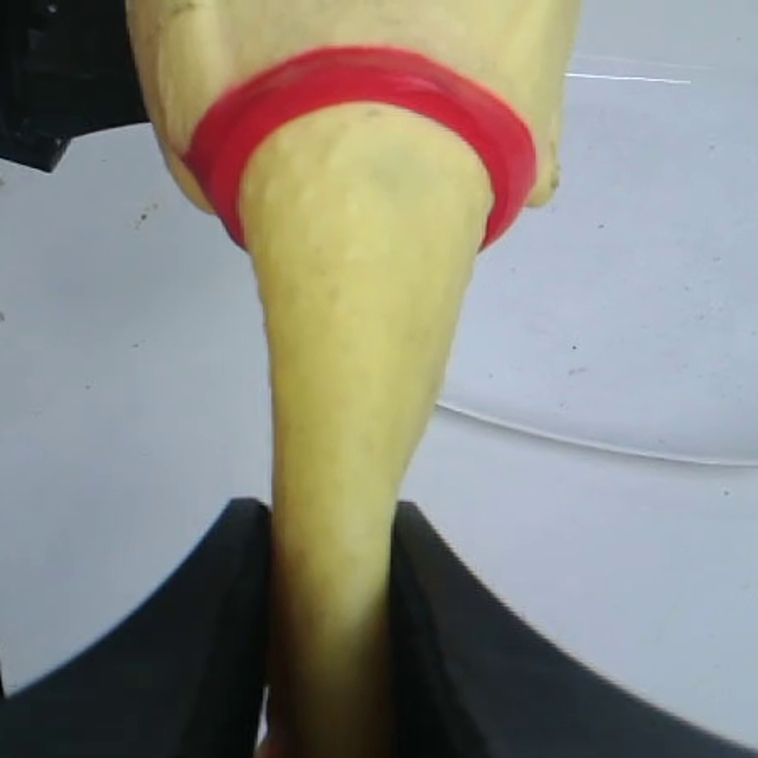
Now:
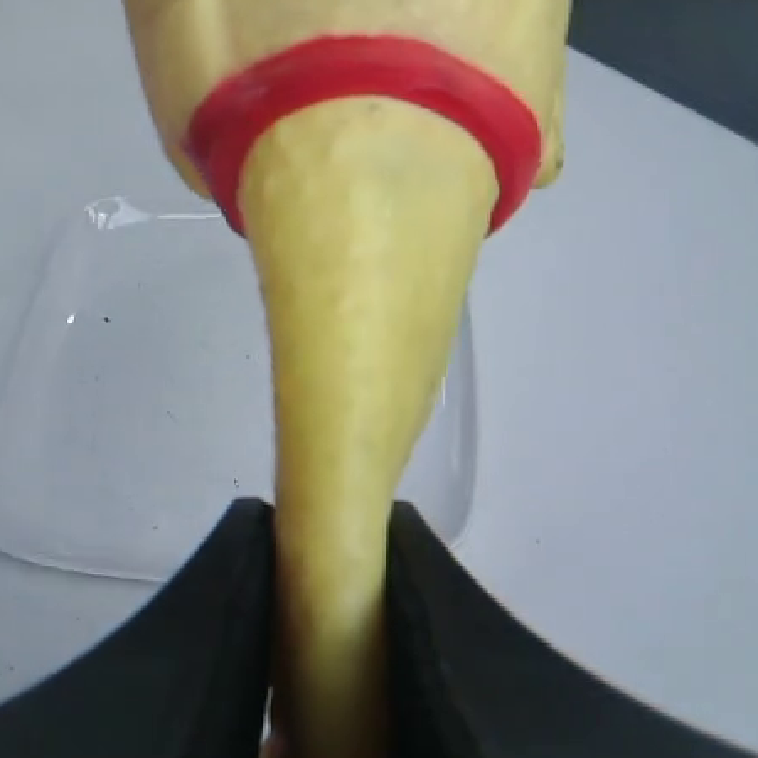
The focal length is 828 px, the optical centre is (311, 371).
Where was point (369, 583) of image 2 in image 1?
moved
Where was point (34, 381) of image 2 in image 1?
hidden
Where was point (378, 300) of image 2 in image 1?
moved
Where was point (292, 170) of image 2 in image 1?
moved
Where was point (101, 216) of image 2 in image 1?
hidden
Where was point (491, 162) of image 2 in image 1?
moved
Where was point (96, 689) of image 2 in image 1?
on the gripper
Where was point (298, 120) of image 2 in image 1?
moved
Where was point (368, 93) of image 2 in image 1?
moved
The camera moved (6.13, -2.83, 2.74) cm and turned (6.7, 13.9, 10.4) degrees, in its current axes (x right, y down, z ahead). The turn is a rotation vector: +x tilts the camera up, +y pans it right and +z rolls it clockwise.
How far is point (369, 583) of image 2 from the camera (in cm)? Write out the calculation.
In image 1: it moved, so can't triangulate
Estimated depth ~ 10.3 cm
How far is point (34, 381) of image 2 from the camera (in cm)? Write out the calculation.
In image 1: hidden, so can't triangulate
Estimated depth ~ 43.1 cm
